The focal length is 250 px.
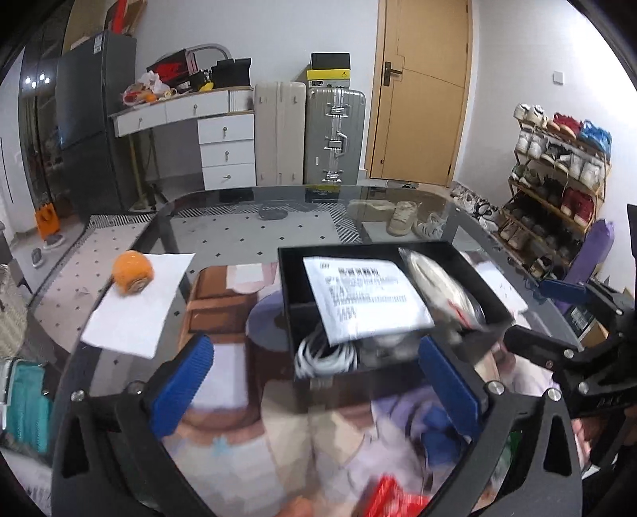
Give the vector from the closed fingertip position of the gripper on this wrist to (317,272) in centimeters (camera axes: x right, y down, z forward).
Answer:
(0.2, -3.0, 4.3)

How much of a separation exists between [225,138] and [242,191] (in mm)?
977

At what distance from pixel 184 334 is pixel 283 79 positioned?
1723mm

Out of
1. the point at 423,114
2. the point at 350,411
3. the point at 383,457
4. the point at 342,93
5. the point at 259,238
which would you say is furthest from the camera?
the point at 423,114

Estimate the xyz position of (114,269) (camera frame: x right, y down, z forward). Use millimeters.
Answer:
(-234, 5, 214)

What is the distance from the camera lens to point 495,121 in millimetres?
1259

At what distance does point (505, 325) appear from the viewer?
144 millimetres

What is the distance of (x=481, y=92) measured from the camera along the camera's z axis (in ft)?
4.242

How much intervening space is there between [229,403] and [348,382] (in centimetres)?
9.7

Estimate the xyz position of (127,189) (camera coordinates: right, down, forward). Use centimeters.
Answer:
(-125.4, -50.7, 121.8)

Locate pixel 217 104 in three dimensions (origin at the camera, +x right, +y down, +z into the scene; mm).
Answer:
(-532, -871, 1037)

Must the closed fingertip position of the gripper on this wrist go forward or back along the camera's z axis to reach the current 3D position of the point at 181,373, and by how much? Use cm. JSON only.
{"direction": "back", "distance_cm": 5.5}

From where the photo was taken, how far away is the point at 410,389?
0.159 meters

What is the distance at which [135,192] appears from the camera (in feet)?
4.325

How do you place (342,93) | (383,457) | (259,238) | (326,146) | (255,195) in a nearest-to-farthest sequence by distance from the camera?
(383,457), (259,238), (255,195), (342,93), (326,146)

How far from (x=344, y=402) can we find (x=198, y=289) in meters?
0.188

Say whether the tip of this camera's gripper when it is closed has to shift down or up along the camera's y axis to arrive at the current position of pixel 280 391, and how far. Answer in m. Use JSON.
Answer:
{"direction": "down", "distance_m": 0.061}

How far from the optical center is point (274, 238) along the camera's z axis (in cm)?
33.9

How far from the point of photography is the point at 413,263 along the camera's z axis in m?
0.195

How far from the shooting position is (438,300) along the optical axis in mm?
166

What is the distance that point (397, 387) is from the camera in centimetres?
14.7

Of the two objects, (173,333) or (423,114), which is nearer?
(173,333)

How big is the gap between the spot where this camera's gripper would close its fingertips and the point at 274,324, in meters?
0.095

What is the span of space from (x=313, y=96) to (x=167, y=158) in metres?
1.160

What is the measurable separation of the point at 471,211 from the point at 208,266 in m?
1.773

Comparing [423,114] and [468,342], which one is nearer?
[468,342]

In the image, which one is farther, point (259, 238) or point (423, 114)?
point (423, 114)
